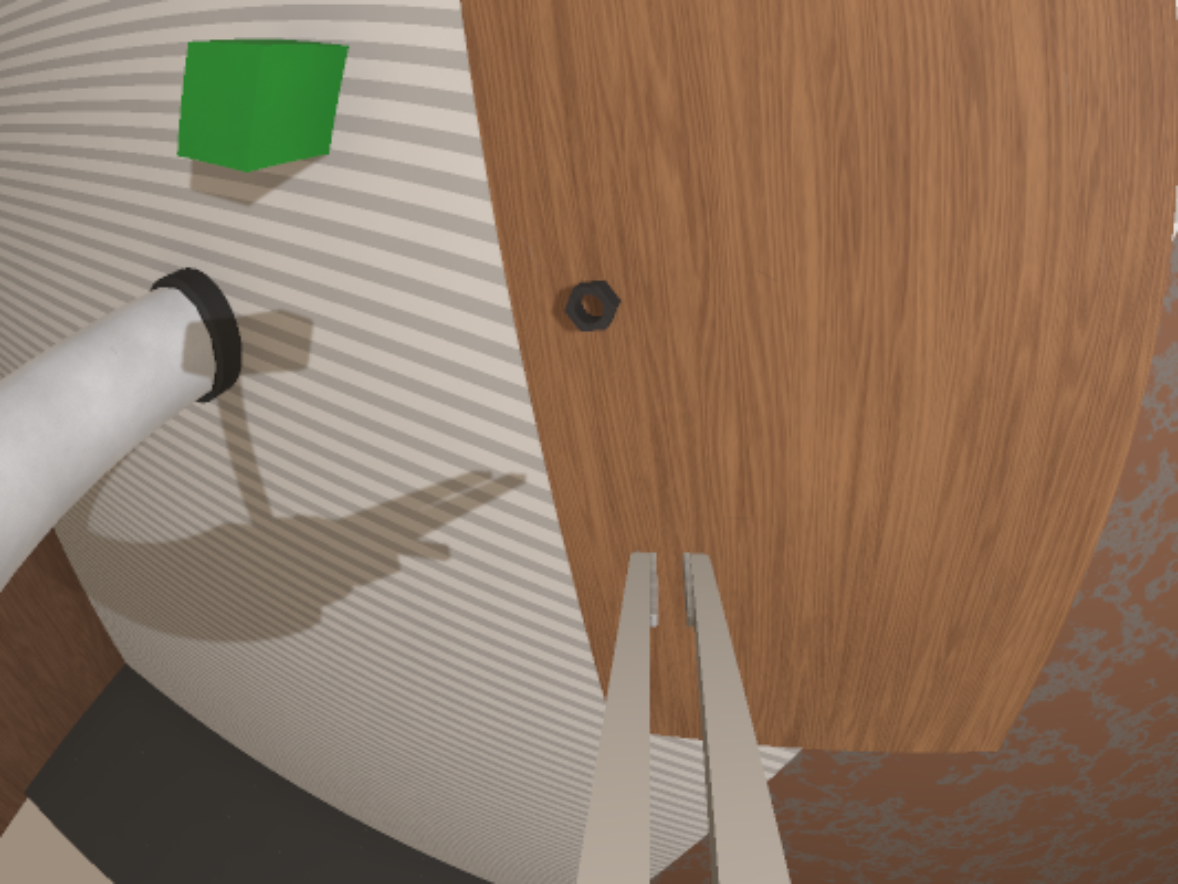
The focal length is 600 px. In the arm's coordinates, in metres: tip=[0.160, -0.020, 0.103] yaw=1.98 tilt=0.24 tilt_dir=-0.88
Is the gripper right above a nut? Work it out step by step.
Nut: at (584, 314)
Spot straight below the gripper: (716, 403)
Gap right in the picture ≈ -0.059 m
Gap up in the picture ≈ 0.037 m
Picture right, in the arm's axes = (cos(yaw), sin(yaw)) = (cos(1.98), sin(1.98)) = (-0.398, 0.917)
Picture up, in the arm's axes = (-sin(yaw), cos(yaw)) = (-0.917, -0.398)
Move = gap right * picture right + gap up * picture up = -0.059 * (-0.398, 0.917) + 0.037 * (-0.917, -0.398) = (-0.010, -0.069) m
Goal = tip + move = (0.160, -0.020) + (-0.010, -0.069) = (0.150, -0.089) m
Length of the move = sqrt((-0.010)^2 + (-0.069)^2) = 0.070 m
Lined up (within 0.02 m)? 0.070 >= 0.02, so no
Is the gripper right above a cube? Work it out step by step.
Cube: at (259, 100)
Spot straight below the gripper: (716, 403)
Gap right in the picture ≈ -0.184 m
Gap up in the picture ≈ 0.143 m
Picture right, in the arm's axes = (cos(yaw), sin(yaw)) = (cos(1.98), sin(1.98)) = (-0.398, 0.917)
Picture up, in the arm's axes = (-sin(yaw), cos(yaw)) = (-0.917, -0.398)
Move = gap right * picture right + gap up * picture up = -0.184 * (-0.398, 0.917) + 0.143 * (-0.917, -0.398) = (-0.058, -0.226) m
Goal = tip + move = (0.160, -0.020) + (-0.058, -0.226) = (0.102, -0.246) m
Length of the move = sqrt((-0.058)^2 + (-0.226)^2) = 0.233 m
Lined up (within 0.02 m)? 0.233 >= 0.02, so no
